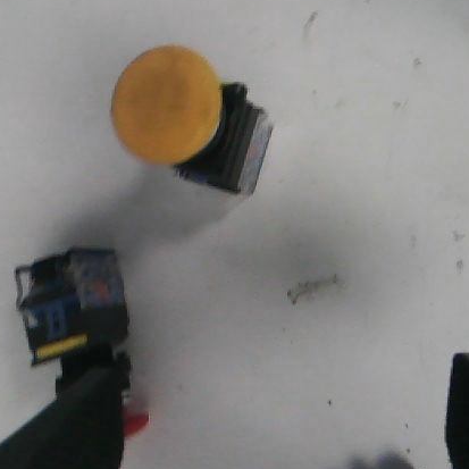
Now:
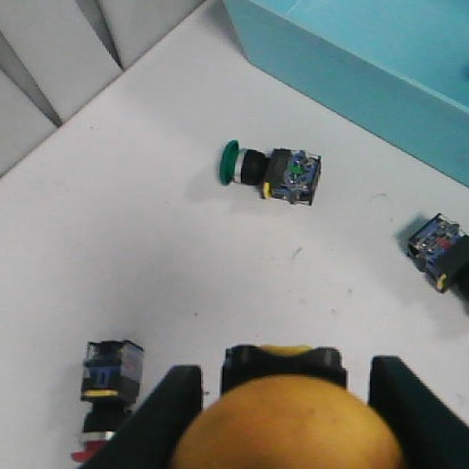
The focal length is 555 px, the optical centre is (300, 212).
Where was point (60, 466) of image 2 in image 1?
hidden
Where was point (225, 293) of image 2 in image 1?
hidden
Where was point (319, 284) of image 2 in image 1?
[361, 67]
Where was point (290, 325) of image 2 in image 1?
[331, 149]
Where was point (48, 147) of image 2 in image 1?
out of view
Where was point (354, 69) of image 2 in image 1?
out of view
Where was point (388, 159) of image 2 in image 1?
out of view
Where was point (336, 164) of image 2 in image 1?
out of view
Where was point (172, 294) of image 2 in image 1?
hidden
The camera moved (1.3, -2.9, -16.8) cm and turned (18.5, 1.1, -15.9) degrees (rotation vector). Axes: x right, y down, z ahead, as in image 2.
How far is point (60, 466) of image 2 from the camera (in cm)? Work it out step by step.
Same point in image 1: hidden, so can't triangulate
Depth ≈ 37.8 cm
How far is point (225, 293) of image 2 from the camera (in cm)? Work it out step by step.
Same point in image 1: hidden, so can't triangulate
Depth ≈ 41.9 cm
